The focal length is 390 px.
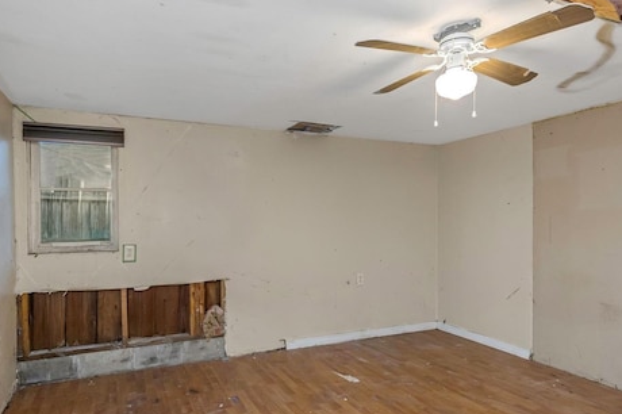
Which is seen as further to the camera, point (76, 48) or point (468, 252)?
point (468, 252)

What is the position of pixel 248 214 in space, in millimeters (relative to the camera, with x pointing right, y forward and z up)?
(-641, 3897, -77)

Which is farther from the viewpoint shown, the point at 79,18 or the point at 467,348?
the point at 467,348

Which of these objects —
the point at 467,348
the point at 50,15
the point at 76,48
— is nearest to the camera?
the point at 50,15

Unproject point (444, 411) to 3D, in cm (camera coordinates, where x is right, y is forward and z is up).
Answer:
(93, 276, -144)

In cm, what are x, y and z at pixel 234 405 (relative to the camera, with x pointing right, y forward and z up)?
(-56, 281, -145)

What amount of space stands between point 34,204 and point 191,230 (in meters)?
1.28

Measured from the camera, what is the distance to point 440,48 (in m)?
1.92

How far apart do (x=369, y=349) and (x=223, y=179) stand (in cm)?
230

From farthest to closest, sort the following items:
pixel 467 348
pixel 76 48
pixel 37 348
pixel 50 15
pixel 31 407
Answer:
pixel 467 348
pixel 37 348
pixel 31 407
pixel 76 48
pixel 50 15

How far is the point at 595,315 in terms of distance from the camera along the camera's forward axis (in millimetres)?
3324

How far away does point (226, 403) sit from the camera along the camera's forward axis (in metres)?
2.83

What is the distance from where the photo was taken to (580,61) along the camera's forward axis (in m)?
2.32

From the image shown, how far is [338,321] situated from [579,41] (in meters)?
3.25

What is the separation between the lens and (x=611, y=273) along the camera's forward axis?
10.6 ft

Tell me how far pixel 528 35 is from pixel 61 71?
2.51 metres

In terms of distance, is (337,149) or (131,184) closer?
(131,184)

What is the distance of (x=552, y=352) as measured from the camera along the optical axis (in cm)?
362

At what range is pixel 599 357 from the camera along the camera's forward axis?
3276 millimetres

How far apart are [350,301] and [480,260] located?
1488 mm

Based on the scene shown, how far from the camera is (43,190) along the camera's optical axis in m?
3.15

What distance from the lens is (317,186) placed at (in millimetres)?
4234

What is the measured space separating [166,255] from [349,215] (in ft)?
6.55
